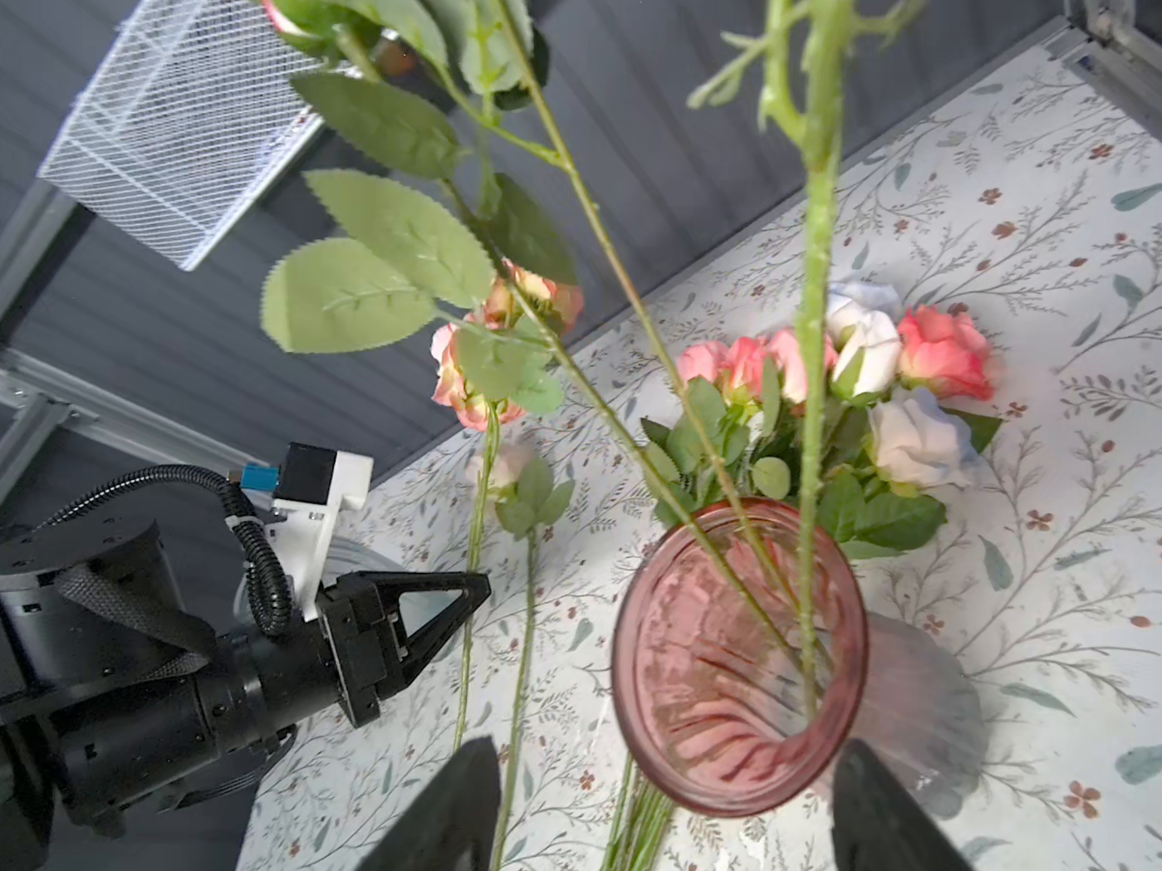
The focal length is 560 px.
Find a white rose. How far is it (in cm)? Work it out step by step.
Position in the image: (923, 438)
Opposite edges: (920, 389), (924, 487)
Size in pixels = √((924 − 920)² + (487 − 389)²) = 98 px
Real size ≈ 5.9 cm
Depth = focal length × real size / size in pixels = 560 × 5.9 / 98 = 33.7 cm
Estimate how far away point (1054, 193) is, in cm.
43.3
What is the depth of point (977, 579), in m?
0.349
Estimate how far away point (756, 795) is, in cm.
16.7
